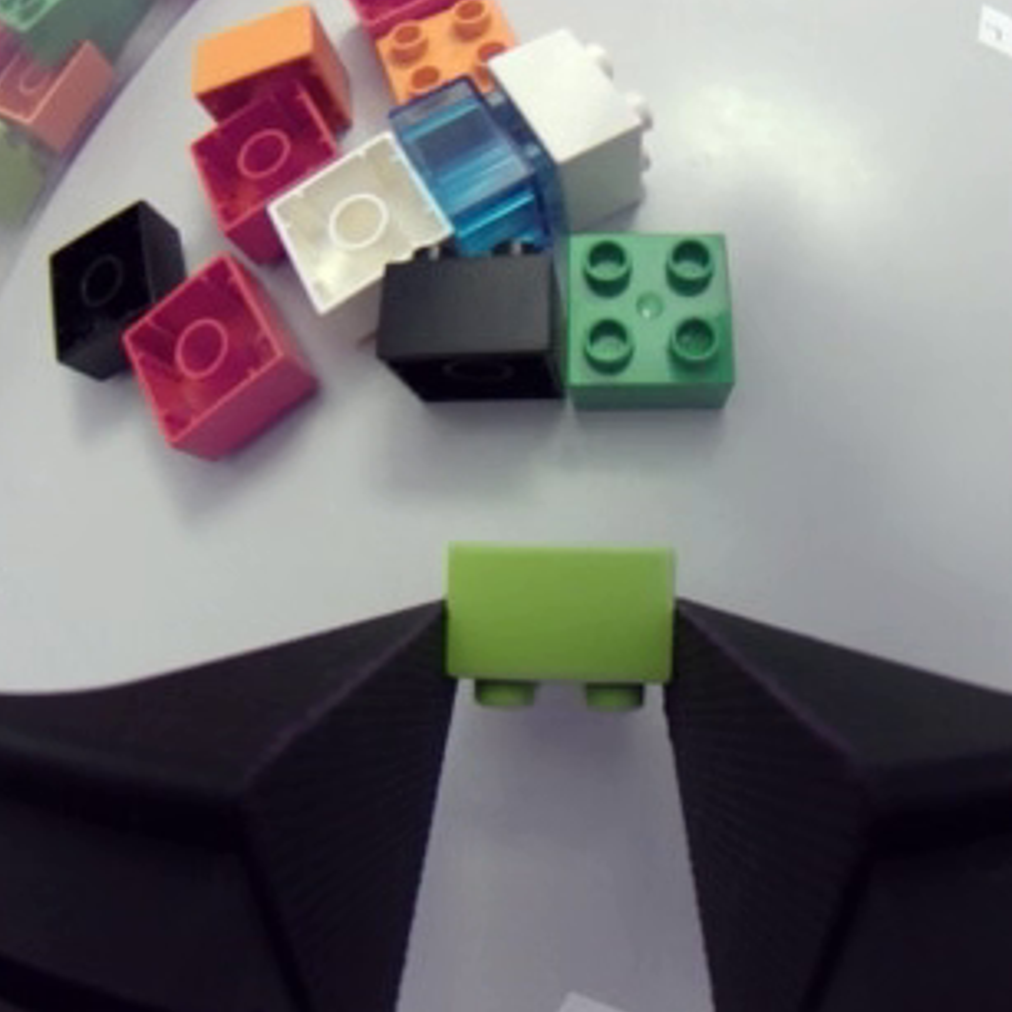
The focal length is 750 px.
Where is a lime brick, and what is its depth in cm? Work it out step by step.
Pixel: (562, 601)
Opposite edges: (560, 548), (560, 680)
Size in the image = 680 - 548 = 132 px
Physical size ≈ 1.9 cm
Depth = focal length × physical size / size in the image = 750 × 1.9 / 132 = 10.8 cm
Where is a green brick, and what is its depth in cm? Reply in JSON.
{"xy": [647, 321], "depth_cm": 14.0}
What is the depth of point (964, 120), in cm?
16.5
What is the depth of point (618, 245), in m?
0.141
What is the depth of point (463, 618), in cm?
10.3
